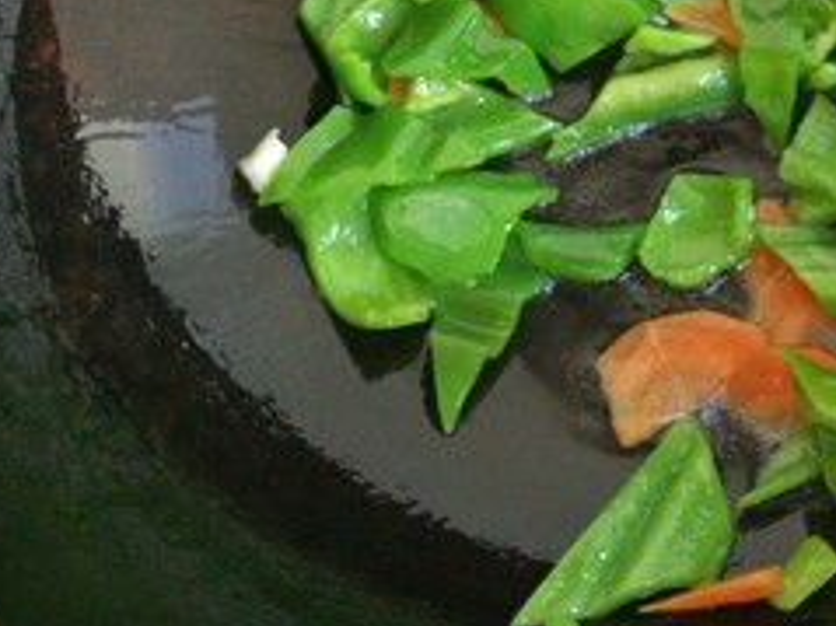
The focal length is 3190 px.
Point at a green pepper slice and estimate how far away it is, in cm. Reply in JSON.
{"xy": [641, 540], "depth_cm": 51.3}
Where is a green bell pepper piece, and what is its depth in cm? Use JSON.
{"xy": [774, 12], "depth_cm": 56.3}
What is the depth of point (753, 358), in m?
0.54
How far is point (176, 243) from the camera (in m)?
0.54
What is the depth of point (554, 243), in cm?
54.2
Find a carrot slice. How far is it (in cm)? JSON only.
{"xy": [694, 375], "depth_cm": 53.7}
